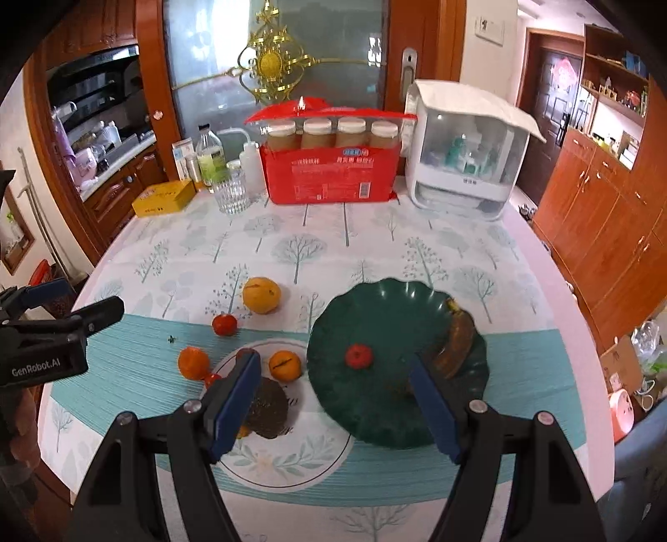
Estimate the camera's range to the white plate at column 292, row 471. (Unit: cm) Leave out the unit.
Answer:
23
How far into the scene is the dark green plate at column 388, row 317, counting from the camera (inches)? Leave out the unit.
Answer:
14
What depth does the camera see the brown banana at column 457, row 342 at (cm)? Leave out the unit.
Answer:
30
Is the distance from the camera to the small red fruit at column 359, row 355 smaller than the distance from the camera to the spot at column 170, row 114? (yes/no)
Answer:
yes
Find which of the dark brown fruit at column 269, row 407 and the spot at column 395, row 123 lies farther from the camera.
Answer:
spot at column 395, row 123
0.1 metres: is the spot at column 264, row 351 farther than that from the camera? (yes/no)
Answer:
yes
